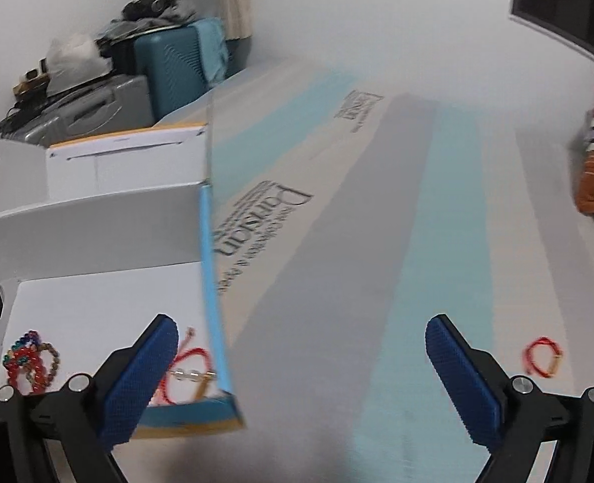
The spot at pixel x=199, y=464 and the spot at pixel x=126, y=274: distance?
1: 0.26 meters
2: 0.09 meters
3: 0.15 meters
4: 0.06 meters
-> 1
Is the gap between the camera and the spot at pixel x=256, y=67 smaller than 0.4 meters?
1: No
2: Yes
-> 1
nearer the camera? the spot at pixel x=67, y=168 or the spot at pixel x=298, y=303
1: the spot at pixel x=67, y=168
2: the spot at pixel x=298, y=303
-> 2
Please compute the straight-line distance between the spot at pixel x=231, y=186 and the spot at pixel x=256, y=67.
1: 0.75 meters
2: 1.60 meters
3: 0.36 meters
4: 0.17 meters
-> 1
Does the spot at pixel x=359, y=91 appear closer to the camera than the spot at pixel x=231, y=186 in this picture?
1: No
2: Yes
-> 1
Please tell me the depth of the spot at pixel x=126, y=274 as seen from the camera.
1: 0.04 meters
2: 0.36 meters
3: 0.17 meters
4: 0.08 meters
-> 2
How far is the spot at pixel x=199, y=464 from me, looking through this camera?
1: 0.22 meters
2: 0.47 meters
3: 0.32 meters
4: 0.69 meters
-> 1
